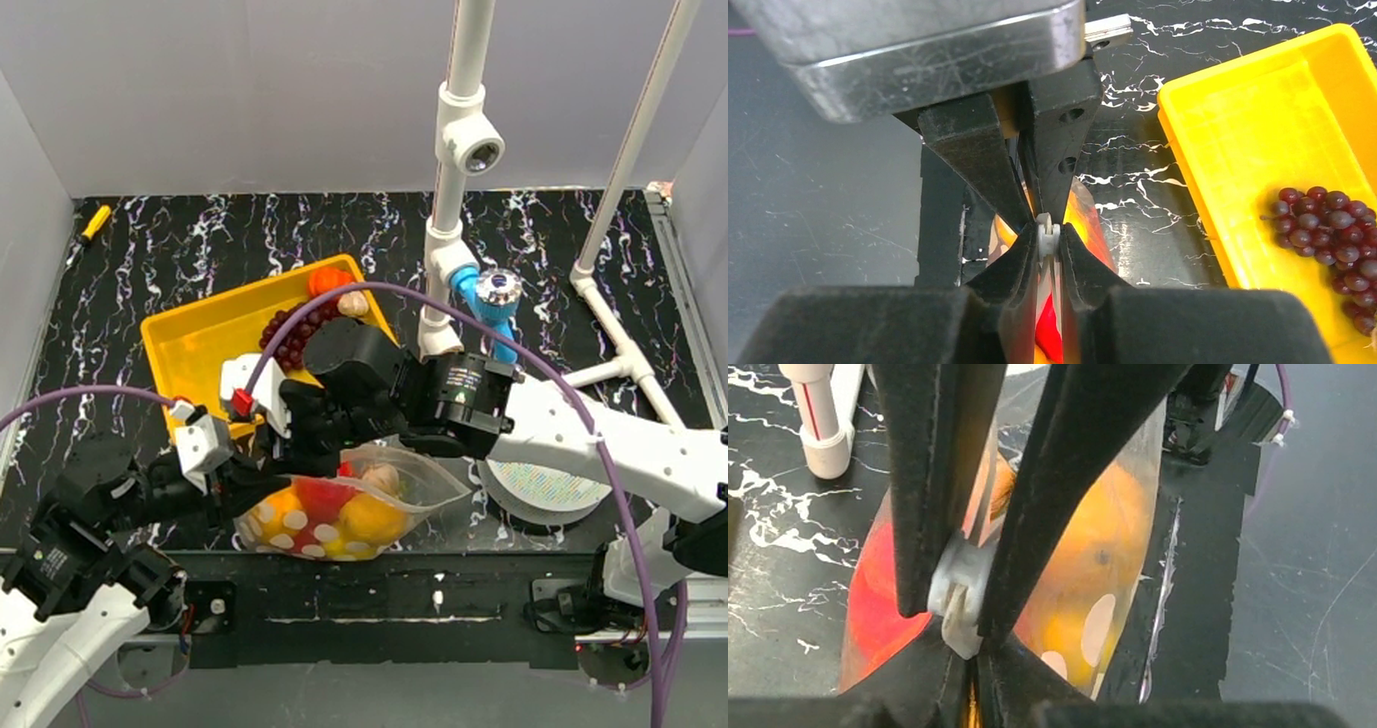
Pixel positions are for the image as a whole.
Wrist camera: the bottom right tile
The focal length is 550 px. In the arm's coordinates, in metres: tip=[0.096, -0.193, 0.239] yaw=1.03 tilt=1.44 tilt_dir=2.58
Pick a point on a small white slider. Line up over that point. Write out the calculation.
Small white slider: pixel (960, 597)
Spot straight below the gripper: (971, 603)
Gap right in the picture ≈ -0.007 m
Gap up in the picture ≈ -0.024 m
Picture right, in the arm's axes = (cos(yaw), sin(yaw)) = (cos(1.03), sin(1.03)) = (0.515, 0.857)
Picture up, in the arm's axes = (-sin(yaw), cos(yaw)) = (-0.857, 0.515)
Move = gap right × picture right + gap up × picture up = -0.007 × (0.515, 0.857) + (-0.024) × (-0.857, 0.515) = (0.017, -0.018) m
Target = tip + move = (0.096, -0.193) + (0.017, -0.018) = (0.113, -0.211) m
Distance to move = √(0.017² + (-0.018)²) = 0.025 m
Already lined up (within 0.02 m)? 0.025 ≥ 0.02, so no
